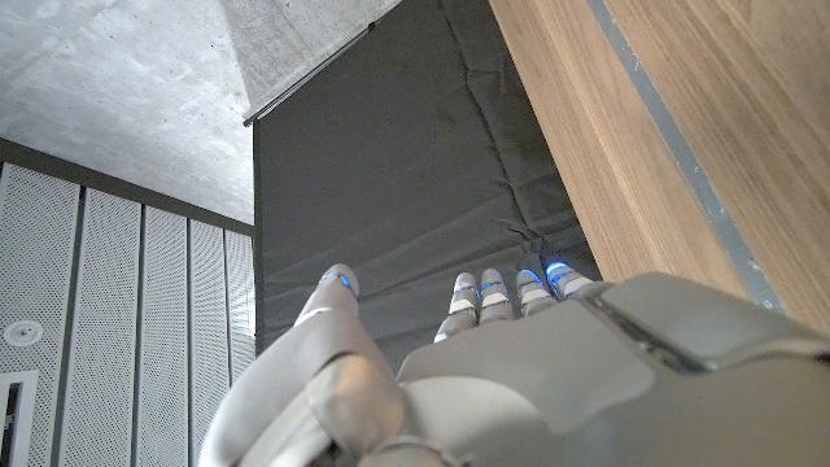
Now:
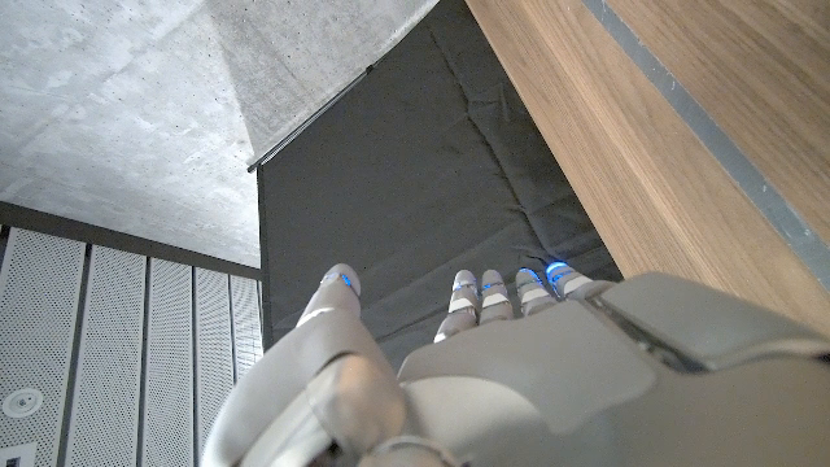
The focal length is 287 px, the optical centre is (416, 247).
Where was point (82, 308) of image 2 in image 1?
[78, 249]
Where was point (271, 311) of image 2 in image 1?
[264, 266]
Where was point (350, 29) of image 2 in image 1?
out of view
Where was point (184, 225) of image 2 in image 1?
[179, 175]
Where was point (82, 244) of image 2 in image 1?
[76, 186]
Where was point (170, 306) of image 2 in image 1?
[165, 255]
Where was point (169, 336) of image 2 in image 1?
[164, 284]
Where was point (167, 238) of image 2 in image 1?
[162, 187]
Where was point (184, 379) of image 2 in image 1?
[179, 327]
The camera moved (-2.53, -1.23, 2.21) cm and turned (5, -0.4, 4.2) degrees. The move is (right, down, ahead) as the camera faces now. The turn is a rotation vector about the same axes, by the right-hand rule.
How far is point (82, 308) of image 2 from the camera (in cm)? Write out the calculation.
Match in image 1: (78, 249)
Lens distortion: small
Corrected for the turn = (78, 249) rotated by (-5, 0.4, -4.2) degrees = (82, 299)
Shift in y = 299 − 308 = -9 px, too small to triangulate
Depth ≈ 104.6 cm
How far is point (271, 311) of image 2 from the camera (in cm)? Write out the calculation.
Match in image 1: (264, 266)
Lens distortion: small
Corrected for the turn = (264, 266) rotated by (-5, 0.4, -4.2) degrees = (268, 302)
Shift in y = 302 − 311 = -9 px, too small to triangulate
Depth ≈ 85.1 cm
